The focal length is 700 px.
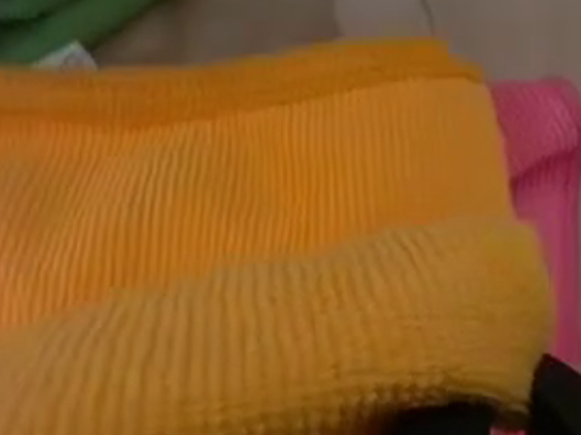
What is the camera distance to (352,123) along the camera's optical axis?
15.5 centimetres

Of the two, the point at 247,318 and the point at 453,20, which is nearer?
the point at 247,318

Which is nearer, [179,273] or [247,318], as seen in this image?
[247,318]

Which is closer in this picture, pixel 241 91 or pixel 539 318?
pixel 539 318

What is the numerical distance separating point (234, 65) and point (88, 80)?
0.033 metres

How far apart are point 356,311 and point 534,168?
9.8 cm

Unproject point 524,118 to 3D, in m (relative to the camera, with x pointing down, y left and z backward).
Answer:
(-0.026, -0.059, -0.172)

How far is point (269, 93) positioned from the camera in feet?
0.536

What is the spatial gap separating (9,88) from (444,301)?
0.123 meters

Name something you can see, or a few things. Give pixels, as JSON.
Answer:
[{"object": "orange towel", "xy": [149, 290]}]

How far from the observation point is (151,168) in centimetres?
15.7

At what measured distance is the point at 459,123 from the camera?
154mm

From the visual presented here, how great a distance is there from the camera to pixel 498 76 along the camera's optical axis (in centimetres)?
19.3

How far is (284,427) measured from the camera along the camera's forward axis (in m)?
0.082

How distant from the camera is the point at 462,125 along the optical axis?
0.153m

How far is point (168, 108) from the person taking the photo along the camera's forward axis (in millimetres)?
168

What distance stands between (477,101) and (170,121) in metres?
0.069

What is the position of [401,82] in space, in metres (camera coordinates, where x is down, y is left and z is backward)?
(-0.031, -0.025, -0.159)
